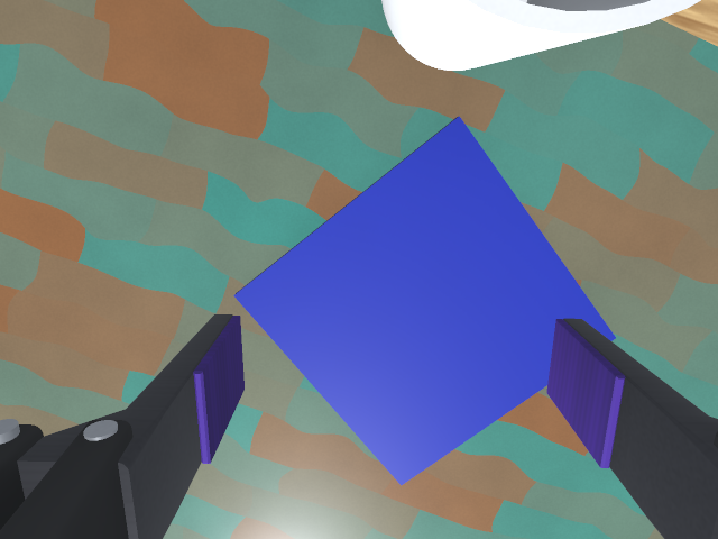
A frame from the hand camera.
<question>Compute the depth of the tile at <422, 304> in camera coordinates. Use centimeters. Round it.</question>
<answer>18 cm</answer>
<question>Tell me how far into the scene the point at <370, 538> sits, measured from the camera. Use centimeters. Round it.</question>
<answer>20 cm</answer>
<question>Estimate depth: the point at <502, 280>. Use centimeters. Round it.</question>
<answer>18 cm</answer>
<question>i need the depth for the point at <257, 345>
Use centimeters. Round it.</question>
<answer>18 cm</answer>
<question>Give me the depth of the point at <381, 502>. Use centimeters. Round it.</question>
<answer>20 cm</answer>
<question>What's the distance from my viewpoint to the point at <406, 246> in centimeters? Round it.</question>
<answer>17 cm</answer>
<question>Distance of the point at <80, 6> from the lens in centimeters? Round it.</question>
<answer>16 cm</answer>
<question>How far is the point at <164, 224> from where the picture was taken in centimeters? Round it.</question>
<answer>17 cm</answer>
